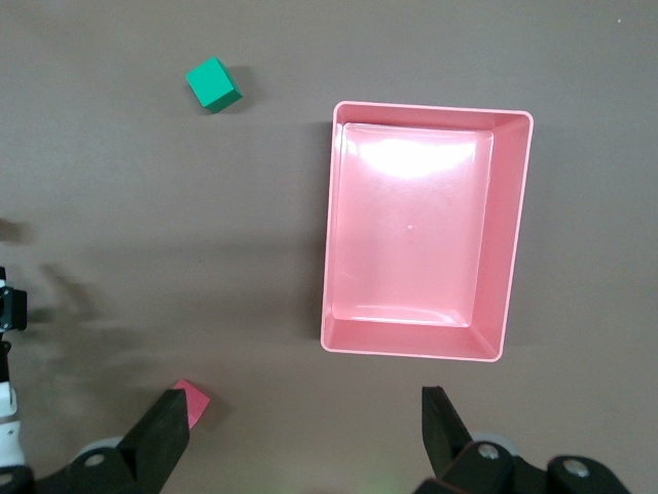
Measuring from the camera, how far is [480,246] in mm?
600

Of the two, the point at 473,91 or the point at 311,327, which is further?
the point at 311,327

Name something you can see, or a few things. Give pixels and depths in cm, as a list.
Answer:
- pink bin (332, 237): 55.1 cm

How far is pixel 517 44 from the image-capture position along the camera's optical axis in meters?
0.550

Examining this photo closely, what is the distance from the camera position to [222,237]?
614mm

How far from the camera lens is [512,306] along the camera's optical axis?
2.020ft

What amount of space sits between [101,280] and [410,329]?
496mm

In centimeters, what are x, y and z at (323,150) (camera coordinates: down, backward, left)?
(-14.4, -58.6, 1.2)

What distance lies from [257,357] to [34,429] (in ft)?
1.377

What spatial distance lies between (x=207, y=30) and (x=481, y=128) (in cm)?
41.4

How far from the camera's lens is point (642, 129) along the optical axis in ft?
1.848

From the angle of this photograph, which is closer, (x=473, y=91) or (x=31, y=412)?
(x=473, y=91)

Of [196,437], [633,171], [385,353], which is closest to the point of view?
[385,353]

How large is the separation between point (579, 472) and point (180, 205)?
603mm

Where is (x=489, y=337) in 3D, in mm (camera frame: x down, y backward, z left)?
(124, -556, -222)

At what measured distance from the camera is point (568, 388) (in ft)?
2.085

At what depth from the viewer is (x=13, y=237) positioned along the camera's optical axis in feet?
2.048

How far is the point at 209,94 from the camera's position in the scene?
0.531 m
